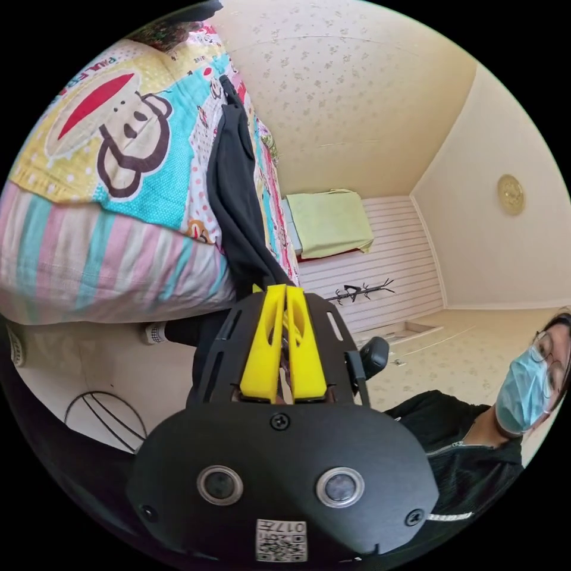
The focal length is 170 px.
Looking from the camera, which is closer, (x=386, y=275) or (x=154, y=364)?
(x=154, y=364)

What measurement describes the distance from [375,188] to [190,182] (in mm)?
3158

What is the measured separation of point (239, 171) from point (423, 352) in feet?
6.09

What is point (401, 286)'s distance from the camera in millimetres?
2486

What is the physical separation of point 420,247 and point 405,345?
2047mm

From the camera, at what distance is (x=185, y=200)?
18.6 centimetres

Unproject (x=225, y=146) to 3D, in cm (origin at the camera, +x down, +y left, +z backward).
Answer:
(-43.7, 18.5, -37.5)

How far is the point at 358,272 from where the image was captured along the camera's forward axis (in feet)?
8.52

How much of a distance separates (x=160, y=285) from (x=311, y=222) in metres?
2.37

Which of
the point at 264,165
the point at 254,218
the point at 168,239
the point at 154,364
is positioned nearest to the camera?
the point at 168,239

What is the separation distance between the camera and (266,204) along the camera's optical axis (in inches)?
33.69

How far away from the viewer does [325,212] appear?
2.30 metres

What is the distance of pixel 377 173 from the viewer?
196.8 cm

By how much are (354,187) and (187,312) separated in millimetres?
2952

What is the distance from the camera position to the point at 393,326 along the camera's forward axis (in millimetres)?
2517

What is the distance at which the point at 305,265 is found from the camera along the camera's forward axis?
2.73 meters

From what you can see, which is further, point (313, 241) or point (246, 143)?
point (313, 241)

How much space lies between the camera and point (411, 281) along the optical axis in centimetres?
246.1

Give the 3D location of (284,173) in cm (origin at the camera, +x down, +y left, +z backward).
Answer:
(-155.7, 2.9, -191.7)

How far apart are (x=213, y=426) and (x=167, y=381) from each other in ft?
3.30

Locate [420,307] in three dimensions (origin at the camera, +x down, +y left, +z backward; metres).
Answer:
(0.281, -2.377, -2.430)

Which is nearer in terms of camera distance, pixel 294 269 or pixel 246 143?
pixel 246 143

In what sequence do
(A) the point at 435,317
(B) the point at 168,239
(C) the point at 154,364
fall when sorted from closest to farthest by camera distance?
1. (B) the point at 168,239
2. (C) the point at 154,364
3. (A) the point at 435,317
